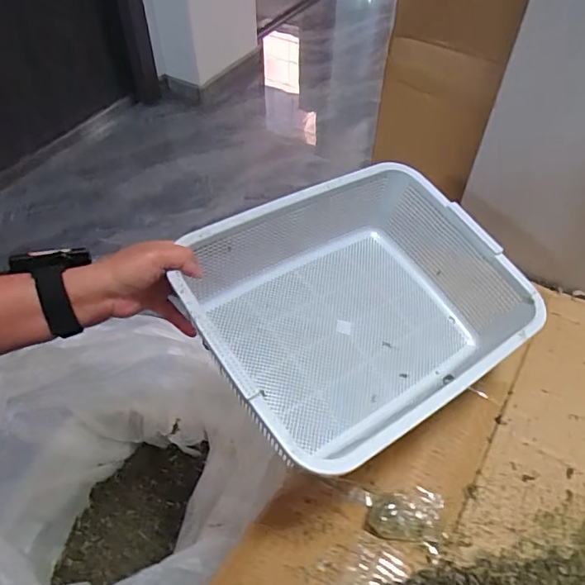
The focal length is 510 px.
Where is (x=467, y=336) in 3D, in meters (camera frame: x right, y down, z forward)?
(0.215, 0.054, 0.630)

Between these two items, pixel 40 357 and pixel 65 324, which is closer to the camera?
pixel 65 324

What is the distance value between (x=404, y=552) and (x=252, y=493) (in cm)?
28.6

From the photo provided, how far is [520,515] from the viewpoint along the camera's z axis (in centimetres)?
54.1

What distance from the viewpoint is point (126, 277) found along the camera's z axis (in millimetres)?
447

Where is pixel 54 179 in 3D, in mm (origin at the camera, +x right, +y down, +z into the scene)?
(-1001, -473, 2145)

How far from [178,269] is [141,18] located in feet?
7.234

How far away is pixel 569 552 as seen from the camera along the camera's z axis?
1.693 ft

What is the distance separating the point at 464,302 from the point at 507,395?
0.128m

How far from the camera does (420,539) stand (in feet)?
1.715

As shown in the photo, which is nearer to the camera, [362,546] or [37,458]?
[362,546]

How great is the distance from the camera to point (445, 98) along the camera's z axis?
0.705 metres

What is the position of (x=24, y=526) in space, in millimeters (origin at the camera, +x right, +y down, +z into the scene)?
(-471, 411, 897)

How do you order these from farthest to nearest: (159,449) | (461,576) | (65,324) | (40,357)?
(159,449) → (40,357) → (461,576) → (65,324)

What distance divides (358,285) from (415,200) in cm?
12.7

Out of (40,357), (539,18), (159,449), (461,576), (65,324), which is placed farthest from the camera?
(159,449)

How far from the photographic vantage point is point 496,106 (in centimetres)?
66.7

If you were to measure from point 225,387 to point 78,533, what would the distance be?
0.394 m

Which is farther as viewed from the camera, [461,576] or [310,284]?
[310,284]

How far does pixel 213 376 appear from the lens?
0.913 meters

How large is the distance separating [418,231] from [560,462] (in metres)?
0.314

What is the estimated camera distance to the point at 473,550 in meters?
0.518

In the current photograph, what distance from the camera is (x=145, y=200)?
6.933 feet
